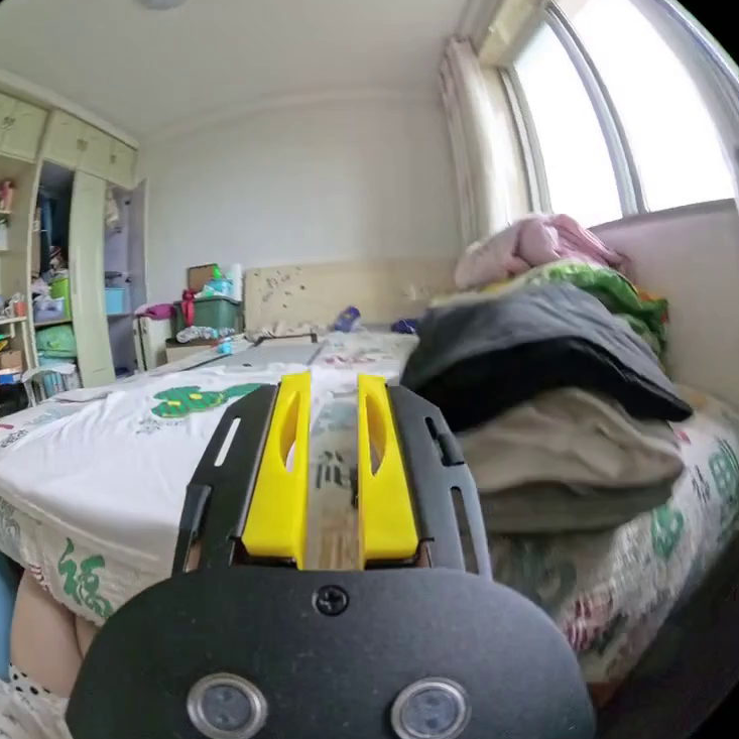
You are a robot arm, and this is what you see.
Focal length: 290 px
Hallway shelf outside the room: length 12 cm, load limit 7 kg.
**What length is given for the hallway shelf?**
The hallway shelf's length is given as 12 cm.

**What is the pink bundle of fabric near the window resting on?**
The pink bundle is on top of a heap that includes a bright green patterned fabric.

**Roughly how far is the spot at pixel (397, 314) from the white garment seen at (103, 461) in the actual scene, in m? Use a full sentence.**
The spot at pixel (397, 314) and the white garment seen at (103, 461) sit about 2.72 metres from each other.

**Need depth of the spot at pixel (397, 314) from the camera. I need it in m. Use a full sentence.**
Seen from the camera, the spot at pixel (397, 314) lies at a depth of 2.84 metres.

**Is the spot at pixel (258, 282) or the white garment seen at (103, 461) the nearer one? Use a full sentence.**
When the spot at pixel (258, 282) and the white garment seen at (103, 461) are compared by distance to the camera, the closer is the white garment seen at (103, 461).

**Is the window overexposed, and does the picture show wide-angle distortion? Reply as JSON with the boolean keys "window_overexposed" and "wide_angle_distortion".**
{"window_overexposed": true, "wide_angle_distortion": true}

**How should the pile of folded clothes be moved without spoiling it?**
Support the pile from underneath and keep it level so the folded layers don't slide apart.

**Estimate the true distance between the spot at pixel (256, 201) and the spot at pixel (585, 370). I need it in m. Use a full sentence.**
In the real scene, the spot at pixel (256, 201) and the spot at pixel (585, 370) are separated by 3.29 metres, point to point.

